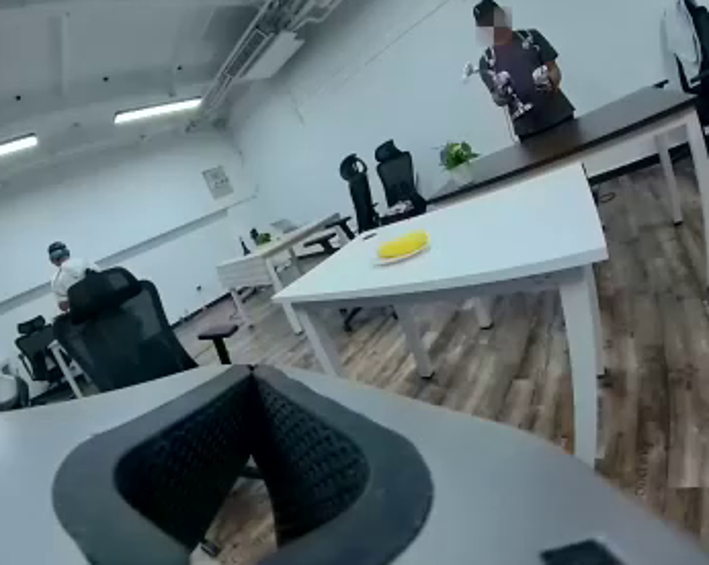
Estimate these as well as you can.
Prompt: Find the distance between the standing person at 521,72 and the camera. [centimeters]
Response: Close to 164.0 centimeters.

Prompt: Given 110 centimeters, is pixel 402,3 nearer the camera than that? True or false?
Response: false

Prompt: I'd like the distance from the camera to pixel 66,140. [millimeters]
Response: Around 2741 millimeters.

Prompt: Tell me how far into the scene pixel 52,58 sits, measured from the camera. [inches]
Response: 61.8 inches.

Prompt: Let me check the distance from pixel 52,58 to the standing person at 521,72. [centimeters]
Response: Best guess: 413.4 centimeters.

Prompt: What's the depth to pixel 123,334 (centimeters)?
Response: Roughly 111.6 centimeters from the viewpoint.

